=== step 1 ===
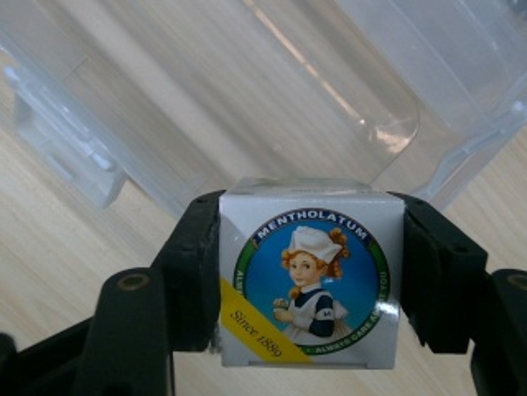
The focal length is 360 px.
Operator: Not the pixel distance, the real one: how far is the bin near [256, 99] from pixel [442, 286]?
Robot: Approx. 22.4 cm.
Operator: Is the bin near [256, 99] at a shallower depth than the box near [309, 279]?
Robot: No.
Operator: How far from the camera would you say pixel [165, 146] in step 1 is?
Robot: Approx. 26.4 cm.
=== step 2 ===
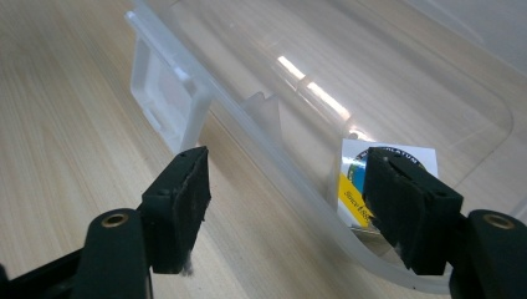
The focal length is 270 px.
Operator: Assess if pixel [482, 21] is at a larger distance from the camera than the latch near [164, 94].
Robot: Yes.
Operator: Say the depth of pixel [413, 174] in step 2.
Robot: Approx. 7.7 cm.
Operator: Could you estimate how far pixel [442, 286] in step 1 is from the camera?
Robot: Approx. 7.1 cm.
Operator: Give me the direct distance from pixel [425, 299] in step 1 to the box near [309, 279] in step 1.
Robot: Approx. 2.6 cm.
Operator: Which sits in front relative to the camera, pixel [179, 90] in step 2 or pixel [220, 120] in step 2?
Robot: Pixel [179, 90] in step 2.
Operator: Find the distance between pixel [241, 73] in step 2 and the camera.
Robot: Approx. 24.3 cm.
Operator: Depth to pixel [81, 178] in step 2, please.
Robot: Approx. 22.1 cm.
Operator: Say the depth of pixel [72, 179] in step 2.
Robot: Approx. 22.2 cm.
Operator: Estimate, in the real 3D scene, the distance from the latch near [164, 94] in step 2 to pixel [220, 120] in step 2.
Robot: Approx. 7.4 cm.
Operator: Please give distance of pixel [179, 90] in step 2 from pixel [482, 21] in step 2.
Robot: Approx. 27.1 cm.
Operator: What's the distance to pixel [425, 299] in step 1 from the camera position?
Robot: Approx. 7.6 cm.
